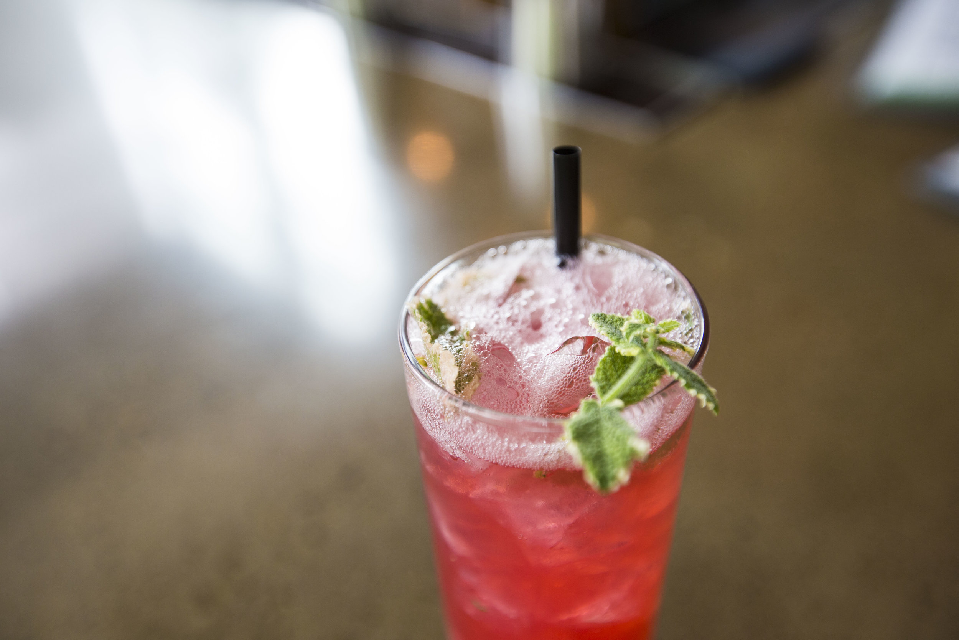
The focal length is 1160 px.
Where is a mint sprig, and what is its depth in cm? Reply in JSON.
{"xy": [625, 389], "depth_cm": 28.1}
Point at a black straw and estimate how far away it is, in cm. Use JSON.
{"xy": [566, 200], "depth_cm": 31.6}
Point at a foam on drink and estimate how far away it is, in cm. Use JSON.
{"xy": [551, 328], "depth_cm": 32.1}
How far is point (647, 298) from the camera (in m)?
0.326
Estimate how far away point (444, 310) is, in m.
0.327
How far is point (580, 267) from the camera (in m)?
0.334
